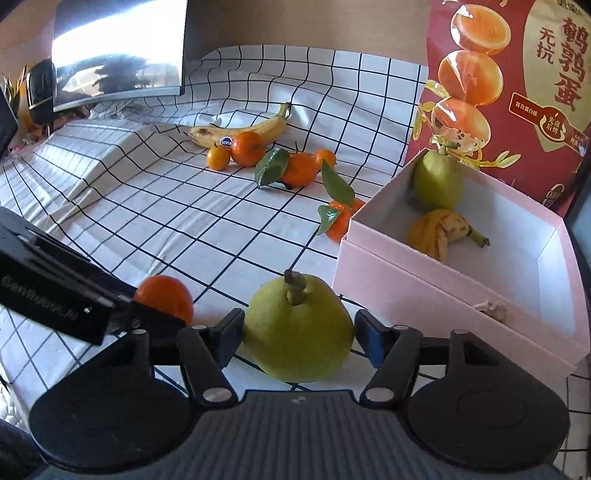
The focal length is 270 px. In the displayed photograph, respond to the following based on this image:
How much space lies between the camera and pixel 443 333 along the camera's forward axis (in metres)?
0.160

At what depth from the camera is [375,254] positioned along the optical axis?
167mm

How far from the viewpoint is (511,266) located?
0.232 meters

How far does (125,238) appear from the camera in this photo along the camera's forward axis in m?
0.245

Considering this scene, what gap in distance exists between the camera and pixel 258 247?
0.243m

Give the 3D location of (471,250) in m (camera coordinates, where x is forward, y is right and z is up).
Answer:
(0.247, 0.181, -0.001)

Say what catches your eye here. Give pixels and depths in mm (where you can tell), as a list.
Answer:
- red carton [517,85]
- pink box [425,292]: 155 mm
- banana [244,127]
- monitor [118,44]
- tangerine [166,297]: 151 mm
- small yellow fruit [218,157]: 332 mm

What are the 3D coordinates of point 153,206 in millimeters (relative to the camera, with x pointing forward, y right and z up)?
(287, -169, 50)

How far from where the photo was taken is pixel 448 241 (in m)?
0.239

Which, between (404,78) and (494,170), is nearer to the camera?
(494,170)

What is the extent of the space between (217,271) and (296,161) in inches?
6.08

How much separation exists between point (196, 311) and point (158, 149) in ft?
1.043

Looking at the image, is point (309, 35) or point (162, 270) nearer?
point (162, 270)

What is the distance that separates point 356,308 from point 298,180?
0.168m

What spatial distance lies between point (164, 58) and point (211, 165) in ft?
0.799

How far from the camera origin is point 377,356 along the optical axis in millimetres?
95

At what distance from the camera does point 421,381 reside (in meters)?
0.148
